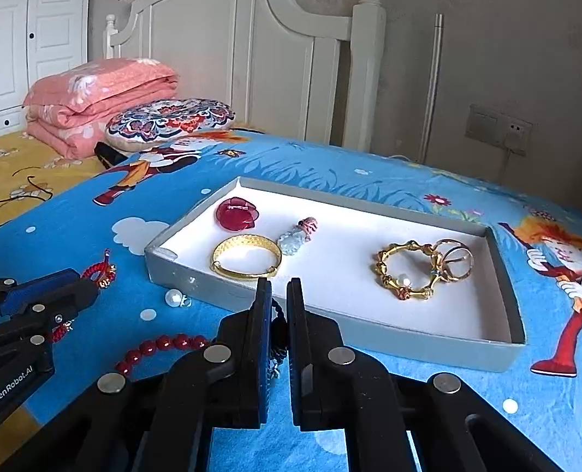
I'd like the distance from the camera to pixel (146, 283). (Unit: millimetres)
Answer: Approx. 262 millimetres
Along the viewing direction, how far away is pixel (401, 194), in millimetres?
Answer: Approx. 452 millimetres
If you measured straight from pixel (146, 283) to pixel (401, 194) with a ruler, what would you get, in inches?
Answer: Approx. 13.7 inches
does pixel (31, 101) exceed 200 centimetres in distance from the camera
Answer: No
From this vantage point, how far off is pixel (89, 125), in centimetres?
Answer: Approx. 95.4 centimetres
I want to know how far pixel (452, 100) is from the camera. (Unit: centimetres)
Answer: Approx. 75.2 centimetres
